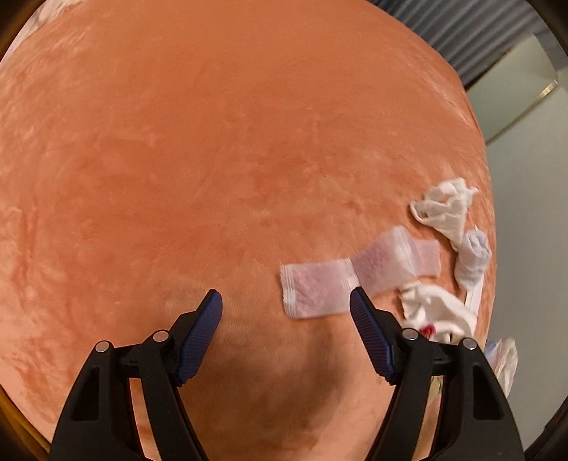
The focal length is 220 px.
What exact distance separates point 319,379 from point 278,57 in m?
0.329

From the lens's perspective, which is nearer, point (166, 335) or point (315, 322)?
point (166, 335)

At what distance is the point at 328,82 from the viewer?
22.5cm

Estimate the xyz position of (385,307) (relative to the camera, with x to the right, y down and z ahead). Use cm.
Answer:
(8.6, 6.5, 16.7)

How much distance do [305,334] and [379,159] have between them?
18.3 cm

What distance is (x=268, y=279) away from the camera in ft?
0.470

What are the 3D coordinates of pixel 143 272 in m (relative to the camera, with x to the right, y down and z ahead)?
(-0.088, 0.026, 0.118)

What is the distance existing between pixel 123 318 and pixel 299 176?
6.45 inches

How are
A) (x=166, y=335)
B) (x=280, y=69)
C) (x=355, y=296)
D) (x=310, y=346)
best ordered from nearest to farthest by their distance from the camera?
(x=166, y=335), (x=355, y=296), (x=310, y=346), (x=280, y=69)

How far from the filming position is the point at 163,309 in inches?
4.58

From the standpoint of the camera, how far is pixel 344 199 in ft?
0.592

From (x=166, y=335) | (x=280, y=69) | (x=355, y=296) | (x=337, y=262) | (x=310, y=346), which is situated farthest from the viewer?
(x=280, y=69)

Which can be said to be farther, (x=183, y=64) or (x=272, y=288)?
(x=183, y=64)

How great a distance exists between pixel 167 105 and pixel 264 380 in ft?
0.744

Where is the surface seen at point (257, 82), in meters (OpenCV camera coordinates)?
(-0.026, -0.150, 0.189)

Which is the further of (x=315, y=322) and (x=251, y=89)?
(x=251, y=89)

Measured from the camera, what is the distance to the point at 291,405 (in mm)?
122

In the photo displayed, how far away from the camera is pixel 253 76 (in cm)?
19.0

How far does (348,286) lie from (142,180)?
0.167 metres

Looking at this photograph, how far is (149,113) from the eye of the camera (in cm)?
14.5

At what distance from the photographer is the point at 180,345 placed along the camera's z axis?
0.235 ft

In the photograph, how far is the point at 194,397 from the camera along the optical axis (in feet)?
0.345

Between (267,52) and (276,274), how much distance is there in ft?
0.844
